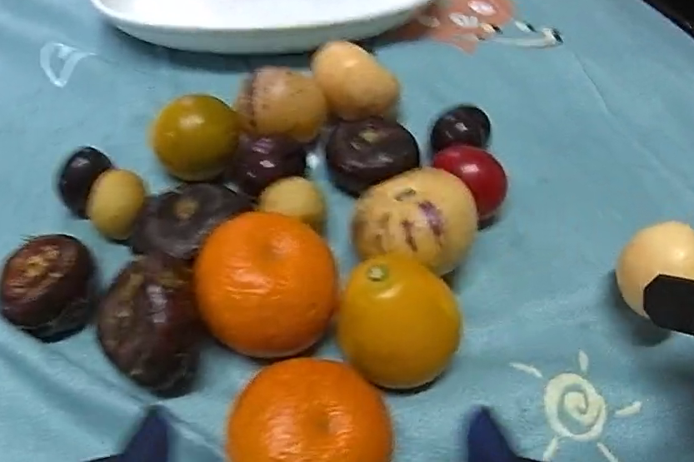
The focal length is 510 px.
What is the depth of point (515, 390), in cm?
15.8
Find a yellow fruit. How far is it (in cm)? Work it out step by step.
Position in the image: (397, 327)
Endpoints: (343, 291), (452, 356)
Apparent size = √((452 − 343)² + (356 − 291)²) = 127 px
Physical size ≈ 3.7 cm
Depth = focal length × physical size / apparent size = 510 × 3.7 / 127 = 14.9 cm
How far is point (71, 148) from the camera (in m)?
0.237
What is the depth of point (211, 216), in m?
0.182
